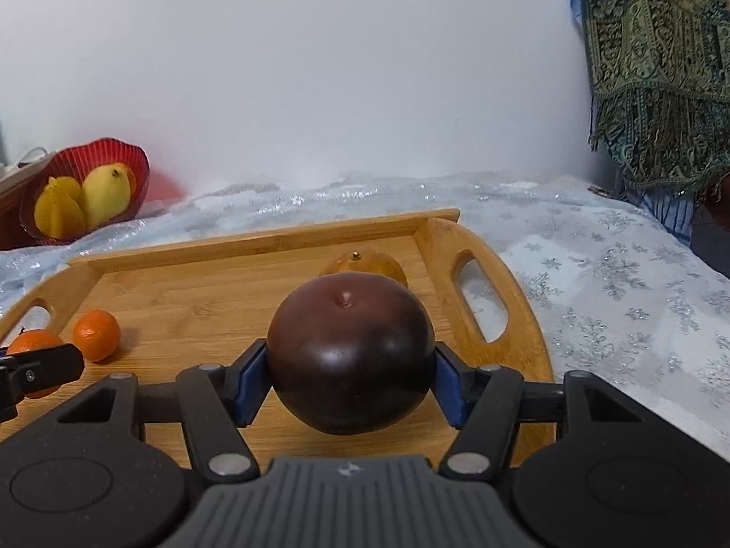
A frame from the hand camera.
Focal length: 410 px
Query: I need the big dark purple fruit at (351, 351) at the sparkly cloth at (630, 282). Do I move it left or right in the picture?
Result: right
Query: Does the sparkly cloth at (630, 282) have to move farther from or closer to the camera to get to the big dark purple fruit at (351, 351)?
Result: closer
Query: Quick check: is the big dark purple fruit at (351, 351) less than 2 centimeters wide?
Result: no
